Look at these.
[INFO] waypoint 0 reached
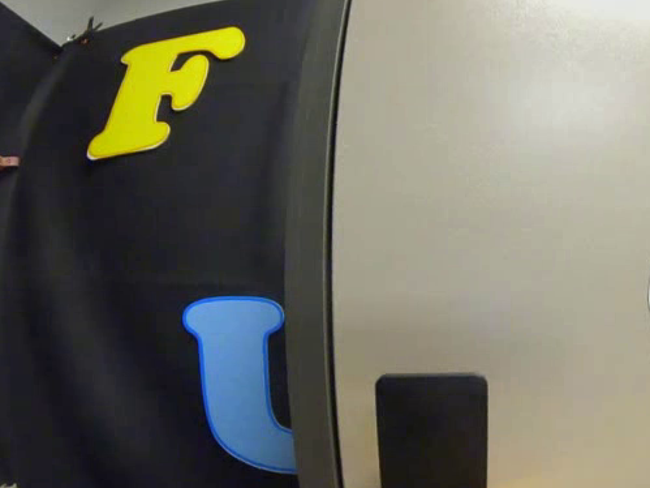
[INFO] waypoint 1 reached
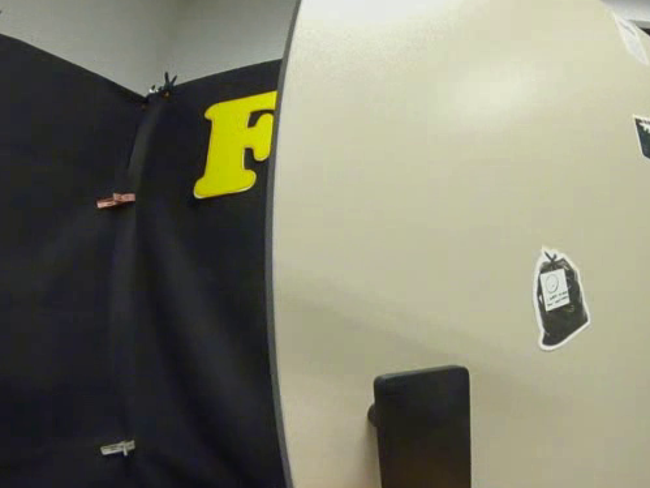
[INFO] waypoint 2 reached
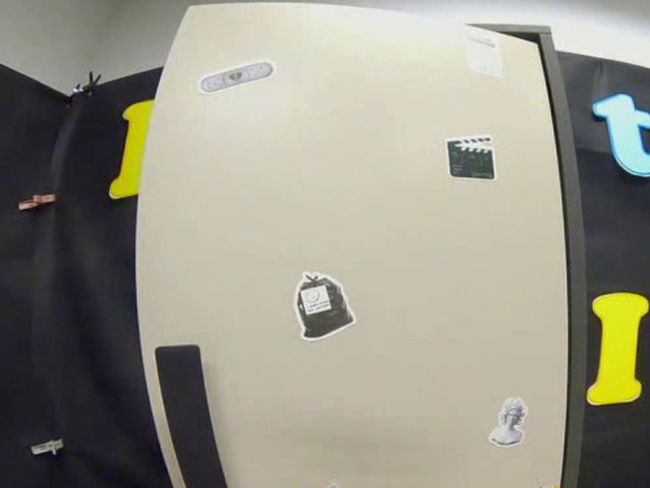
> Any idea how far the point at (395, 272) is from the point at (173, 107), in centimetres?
22.2 cm
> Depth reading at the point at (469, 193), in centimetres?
32.6 cm
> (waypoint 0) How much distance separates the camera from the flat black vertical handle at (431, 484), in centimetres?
9.1 cm
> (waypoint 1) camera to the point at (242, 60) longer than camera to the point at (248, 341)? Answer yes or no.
yes
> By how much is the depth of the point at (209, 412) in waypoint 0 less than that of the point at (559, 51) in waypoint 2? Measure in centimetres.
32.2 cm
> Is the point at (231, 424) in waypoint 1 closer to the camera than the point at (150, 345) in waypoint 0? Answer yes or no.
no
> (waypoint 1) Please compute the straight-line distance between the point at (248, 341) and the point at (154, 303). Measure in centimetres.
27.6 cm
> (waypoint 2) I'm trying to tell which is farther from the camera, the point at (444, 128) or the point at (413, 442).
the point at (444, 128)
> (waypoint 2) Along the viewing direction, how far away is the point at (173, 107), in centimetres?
29.6 cm
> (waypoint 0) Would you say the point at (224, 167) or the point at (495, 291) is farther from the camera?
the point at (224, 167)
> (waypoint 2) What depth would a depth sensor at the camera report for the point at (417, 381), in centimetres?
29.4 cm
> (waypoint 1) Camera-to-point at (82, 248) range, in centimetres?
96.3 cm
